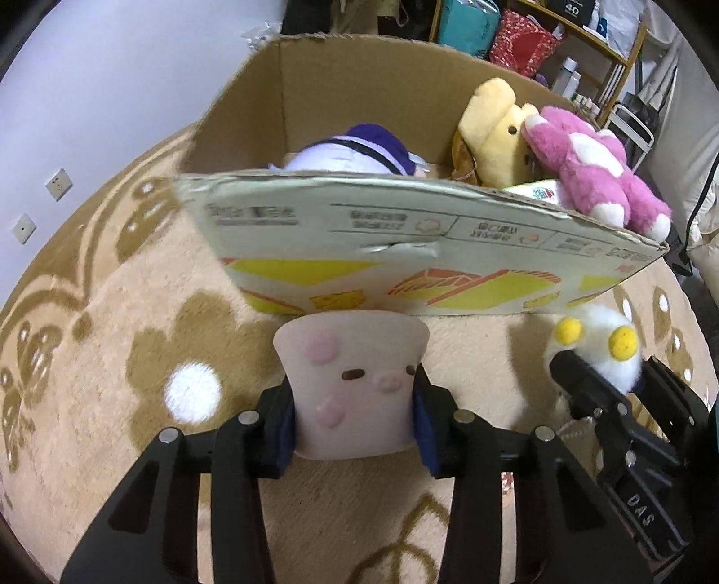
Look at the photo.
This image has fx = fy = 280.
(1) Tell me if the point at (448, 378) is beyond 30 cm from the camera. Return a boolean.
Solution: false
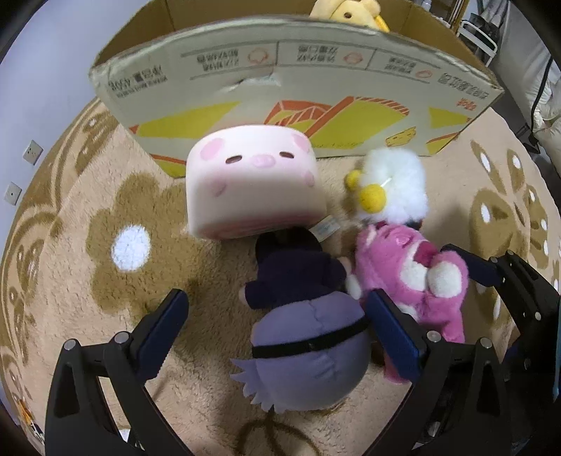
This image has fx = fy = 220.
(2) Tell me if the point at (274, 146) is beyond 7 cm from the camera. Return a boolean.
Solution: true
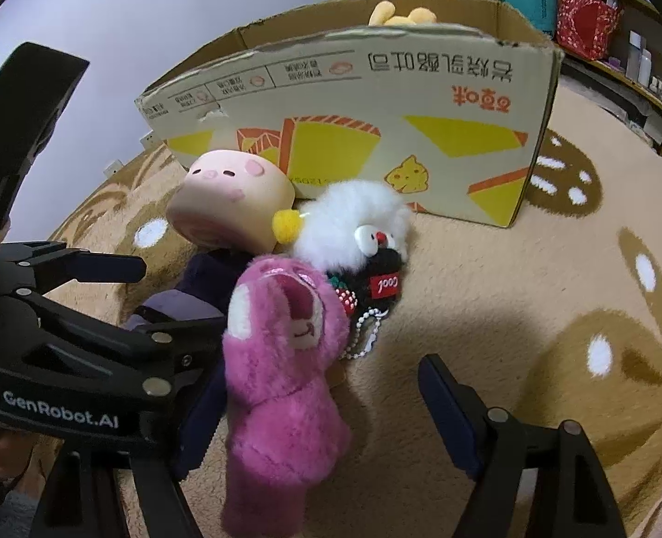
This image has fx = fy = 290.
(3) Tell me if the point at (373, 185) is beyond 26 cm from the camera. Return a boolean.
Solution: false
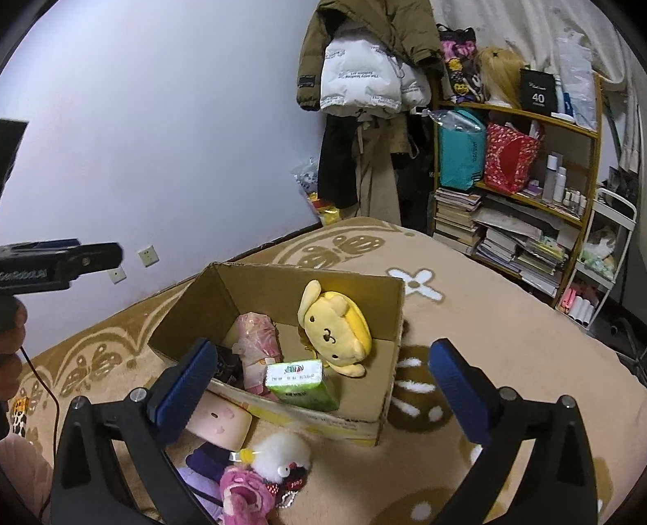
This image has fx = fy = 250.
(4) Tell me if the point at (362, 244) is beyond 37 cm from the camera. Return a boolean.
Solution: true
